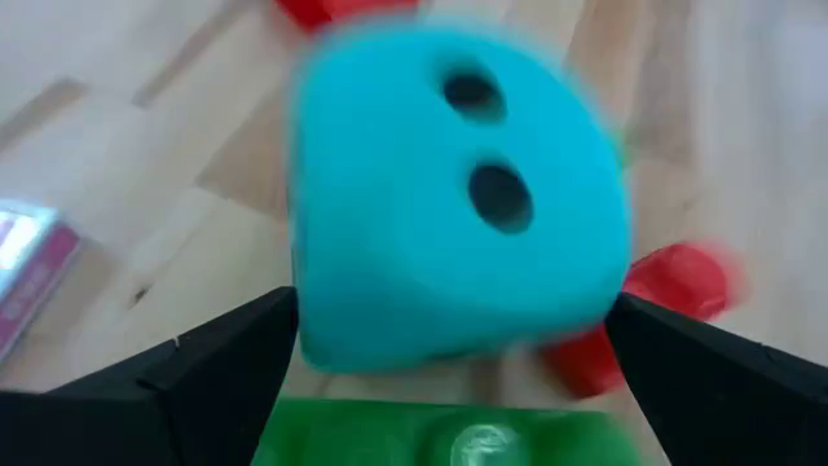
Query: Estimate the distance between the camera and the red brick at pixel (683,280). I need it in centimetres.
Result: 13.3 centimetres
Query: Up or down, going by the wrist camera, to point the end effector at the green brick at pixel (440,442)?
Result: Down
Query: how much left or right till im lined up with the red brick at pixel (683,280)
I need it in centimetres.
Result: Right by 7.5 centimetres
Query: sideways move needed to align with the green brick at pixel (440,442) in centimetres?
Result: Left by 0.4 centimetres
